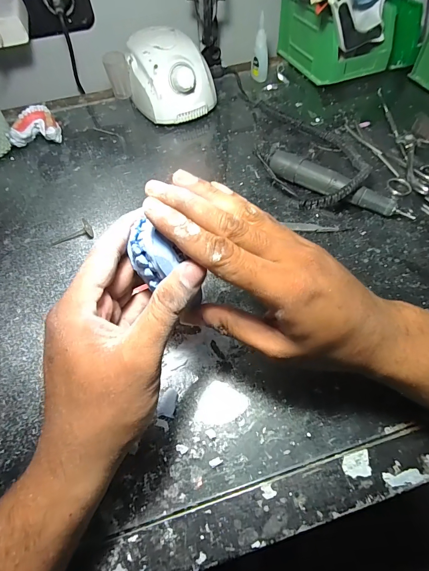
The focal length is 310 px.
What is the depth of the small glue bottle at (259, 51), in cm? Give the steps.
Opposite edges: (262, 10), (262, 83)
Real size ≈ 11.2 cm
Size in pixels = 83 - 10 = 73 px
Distance = focal length × real size / size in pixels = 310 × 11.2 / 73 = 47.6 cm
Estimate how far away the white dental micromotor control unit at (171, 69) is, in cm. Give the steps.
Opposite edges: (170, 27), (170, 125)
Real size ≈ 14.3 cm
Size in pixels = 125 - 27 = 98 px
Distance = focal length × real size / size in pixels = 310 × 14.3 / 98 = 45.2 cm
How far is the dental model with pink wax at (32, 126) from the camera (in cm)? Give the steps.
Opposite edges: (8, 132), (62, 132)
Real size ≈ 7.5 cm
Size in pixels = 62 - 8 = 54 px
Distance = focal length × real size / size in pixels = 310 × 7.5 / 54 = 43.1 cm
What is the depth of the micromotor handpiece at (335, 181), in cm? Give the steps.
Opposite edges: (269, 158), (414, 219)
Real size ≈ 17.8 cm
Size in pixels = √((414 - 269)² + (219 - 158)²) = 157 px
Distance = focal length × real size / size in pixels = 310 × 17.8 / 157 = 35.1 cm
